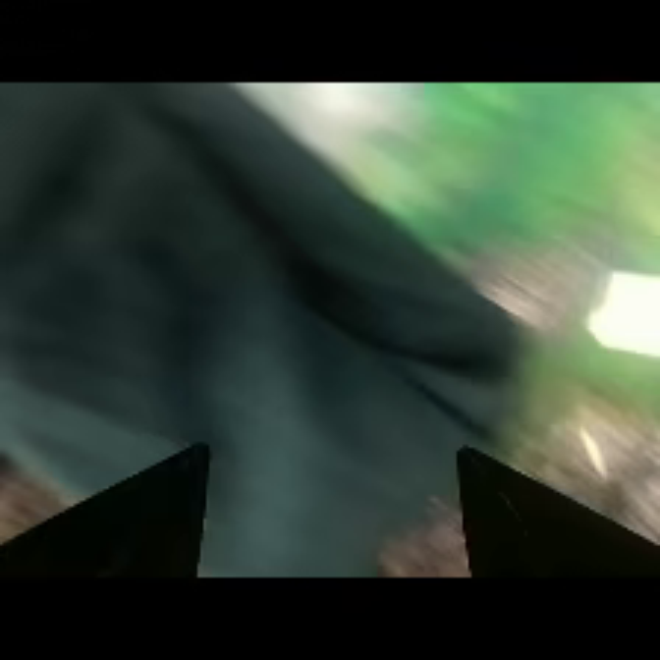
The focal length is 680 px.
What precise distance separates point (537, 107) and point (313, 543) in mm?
202

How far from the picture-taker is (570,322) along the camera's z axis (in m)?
0.256

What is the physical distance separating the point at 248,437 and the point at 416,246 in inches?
4.39

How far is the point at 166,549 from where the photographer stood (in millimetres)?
135

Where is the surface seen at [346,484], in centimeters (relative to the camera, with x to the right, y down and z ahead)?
(2.7, 5.3, 30.2)

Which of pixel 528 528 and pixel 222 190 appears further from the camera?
pixel 222 190

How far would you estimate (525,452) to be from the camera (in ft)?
0.921

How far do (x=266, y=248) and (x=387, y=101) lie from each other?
0.073 m

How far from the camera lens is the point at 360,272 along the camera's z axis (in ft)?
0.883

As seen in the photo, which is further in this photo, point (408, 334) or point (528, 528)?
point (408, 334)

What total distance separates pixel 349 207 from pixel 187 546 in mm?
157

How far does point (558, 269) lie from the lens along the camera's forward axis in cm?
24.9

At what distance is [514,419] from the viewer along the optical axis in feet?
0.908

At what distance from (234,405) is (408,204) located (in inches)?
4.49

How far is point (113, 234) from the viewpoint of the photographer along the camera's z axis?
0.289 metres

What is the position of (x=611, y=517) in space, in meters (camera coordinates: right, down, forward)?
(0.135, 0.063, 0.282)

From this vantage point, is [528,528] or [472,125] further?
[472,125]

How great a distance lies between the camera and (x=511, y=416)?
277mm

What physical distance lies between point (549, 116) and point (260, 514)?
200mm

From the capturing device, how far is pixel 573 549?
0.354 ft

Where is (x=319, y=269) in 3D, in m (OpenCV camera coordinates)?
(0.013, -0.039, 0.273)
